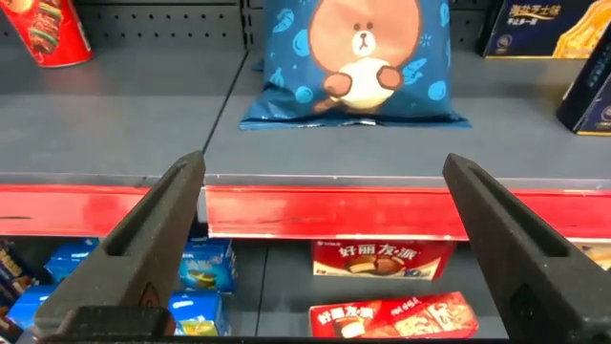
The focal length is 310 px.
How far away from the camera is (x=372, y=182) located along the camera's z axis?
22.9 centimetres

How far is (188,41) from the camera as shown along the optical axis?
0.461 meters

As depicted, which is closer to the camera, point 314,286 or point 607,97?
point 607,97

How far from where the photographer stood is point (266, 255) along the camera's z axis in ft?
2.123

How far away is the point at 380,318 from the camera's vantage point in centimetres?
45.0

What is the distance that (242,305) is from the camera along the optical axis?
578 millimetres

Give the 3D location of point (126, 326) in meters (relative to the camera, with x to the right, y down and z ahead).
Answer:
(-0.033, 0.029, 0.057)

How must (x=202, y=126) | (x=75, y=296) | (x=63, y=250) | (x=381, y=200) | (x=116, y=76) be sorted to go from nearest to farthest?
(x=75, y=296)
(x=381, y=200)
(x=202, y=126)
(x=116, y=76)
(x=63, y=250)

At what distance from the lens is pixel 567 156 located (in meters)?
0.248

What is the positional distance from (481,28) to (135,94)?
0.458m

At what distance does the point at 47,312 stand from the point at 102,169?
212 mm

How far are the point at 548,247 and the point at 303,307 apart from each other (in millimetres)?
552

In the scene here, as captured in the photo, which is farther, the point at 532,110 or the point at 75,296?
the point at 532,110

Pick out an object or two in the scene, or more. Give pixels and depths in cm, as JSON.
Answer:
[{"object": "bear-printed bag", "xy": [353, 57], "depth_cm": 24.3}]

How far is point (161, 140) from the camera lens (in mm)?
271

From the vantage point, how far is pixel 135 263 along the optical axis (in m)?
0.072

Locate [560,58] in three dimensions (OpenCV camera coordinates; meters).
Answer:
(0.348, -0.153, 0.420)

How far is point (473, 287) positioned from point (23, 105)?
2.435ft
